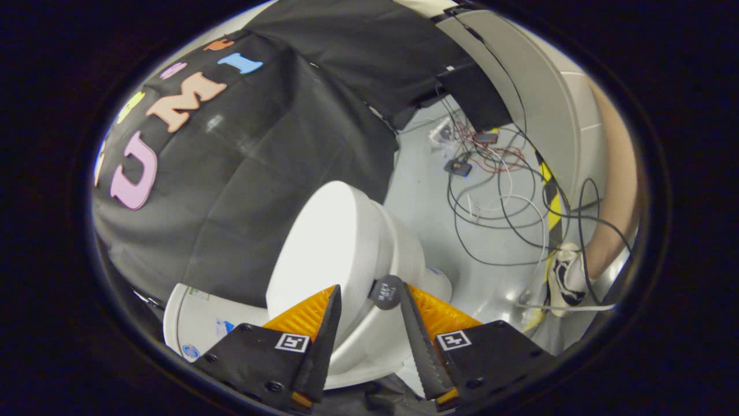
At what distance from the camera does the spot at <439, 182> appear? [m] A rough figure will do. 0.67 m
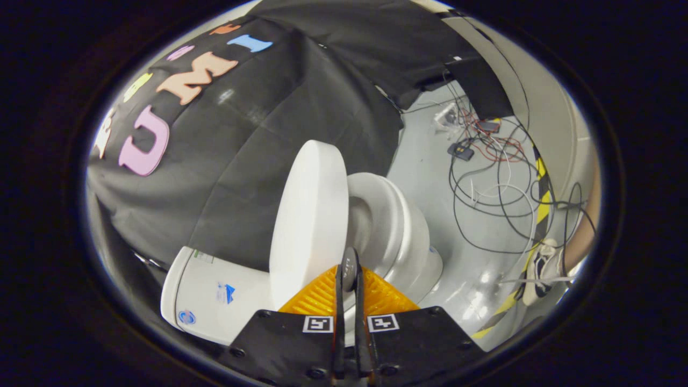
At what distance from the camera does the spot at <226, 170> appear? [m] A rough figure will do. 0.53 m
